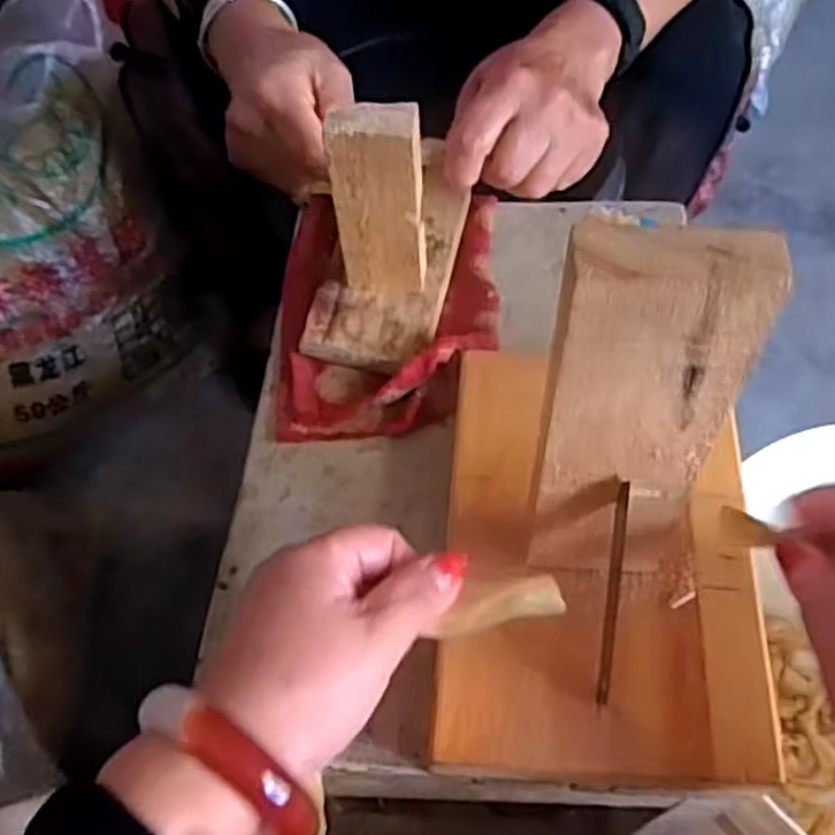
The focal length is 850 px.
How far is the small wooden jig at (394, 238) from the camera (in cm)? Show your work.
Opposite edges: (406, 103), (377, 371)
True span ≈ 14.5 cm
Span in pixels = √((406 - 377)² + (371 - 103)²) = 270 px
Depth = focal length × true span / span in pixels = 850 × 14.5 / 270 = 45.6 cm
